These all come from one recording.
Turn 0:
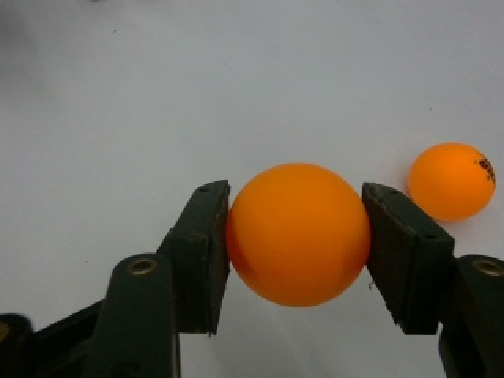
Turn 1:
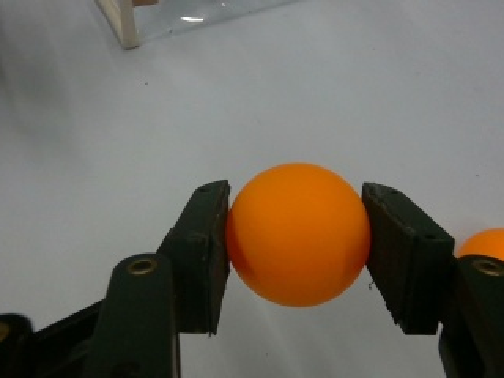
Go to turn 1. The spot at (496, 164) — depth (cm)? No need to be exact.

20

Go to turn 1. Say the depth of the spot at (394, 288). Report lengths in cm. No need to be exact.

8

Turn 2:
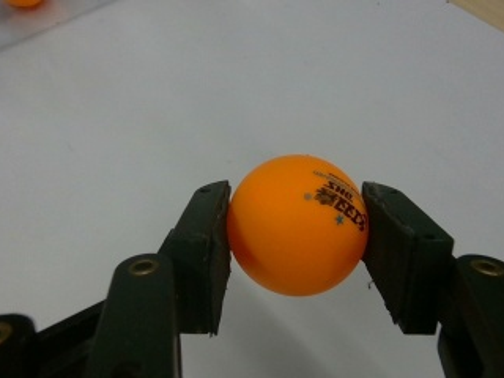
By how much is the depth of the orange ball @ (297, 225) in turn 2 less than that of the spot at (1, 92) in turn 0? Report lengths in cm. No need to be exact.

13

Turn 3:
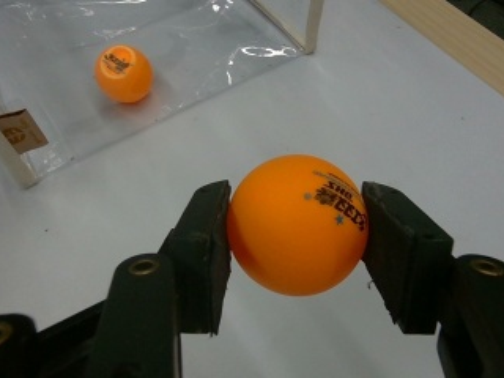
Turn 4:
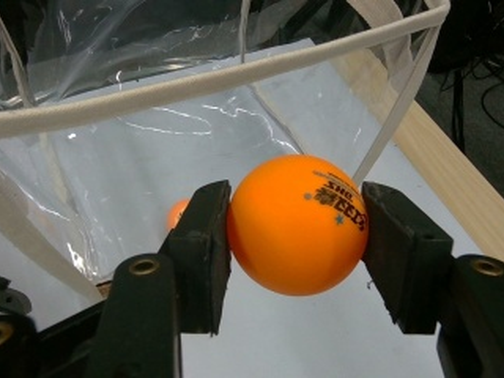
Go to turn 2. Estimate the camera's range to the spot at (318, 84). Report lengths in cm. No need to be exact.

23

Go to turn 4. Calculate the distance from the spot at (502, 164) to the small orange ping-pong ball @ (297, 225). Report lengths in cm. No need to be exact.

150

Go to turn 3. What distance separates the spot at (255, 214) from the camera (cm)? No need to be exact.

7

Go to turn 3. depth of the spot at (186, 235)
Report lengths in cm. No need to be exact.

7

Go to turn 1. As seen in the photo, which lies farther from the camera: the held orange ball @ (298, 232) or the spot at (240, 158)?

spot at (240, 158)

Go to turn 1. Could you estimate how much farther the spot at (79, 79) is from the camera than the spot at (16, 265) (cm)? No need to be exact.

6

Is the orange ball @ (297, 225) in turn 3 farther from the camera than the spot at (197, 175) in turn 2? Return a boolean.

False

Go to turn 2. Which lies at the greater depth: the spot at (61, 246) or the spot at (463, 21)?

spot at (463, 21)

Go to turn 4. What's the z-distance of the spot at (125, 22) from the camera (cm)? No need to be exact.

29

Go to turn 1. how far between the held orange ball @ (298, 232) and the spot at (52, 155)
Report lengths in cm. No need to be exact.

18

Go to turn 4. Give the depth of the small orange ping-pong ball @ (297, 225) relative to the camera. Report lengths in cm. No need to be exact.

7

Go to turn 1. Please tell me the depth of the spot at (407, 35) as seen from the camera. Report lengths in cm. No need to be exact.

26

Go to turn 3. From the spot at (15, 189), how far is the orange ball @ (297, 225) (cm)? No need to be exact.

23

